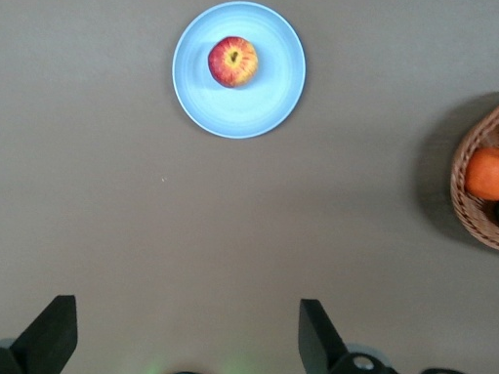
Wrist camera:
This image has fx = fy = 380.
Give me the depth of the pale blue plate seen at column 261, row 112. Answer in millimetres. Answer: Looks like 592 millimetres.
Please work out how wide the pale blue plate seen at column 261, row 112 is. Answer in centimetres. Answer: About 20.1 centimetres across.
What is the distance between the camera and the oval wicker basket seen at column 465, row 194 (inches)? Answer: Estimated at 22.1 inches.
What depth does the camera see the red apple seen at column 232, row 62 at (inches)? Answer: Depth: 20.7 inches.
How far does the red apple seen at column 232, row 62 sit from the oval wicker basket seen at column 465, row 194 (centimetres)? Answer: Roughly 39.7 centimetres.
